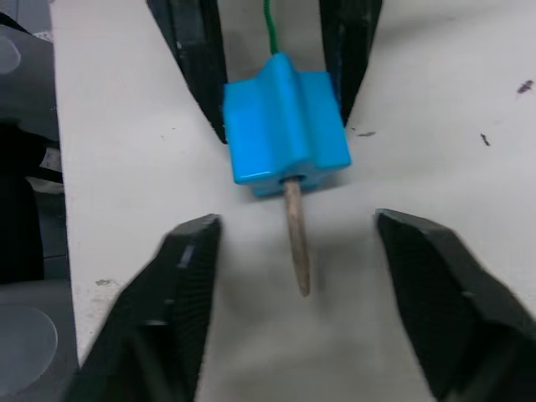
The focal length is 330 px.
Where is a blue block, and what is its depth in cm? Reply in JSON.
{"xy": [281, 116], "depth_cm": 8.2}
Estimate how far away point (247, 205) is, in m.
0.105
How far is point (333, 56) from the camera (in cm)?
9.3
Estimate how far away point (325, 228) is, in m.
0.102
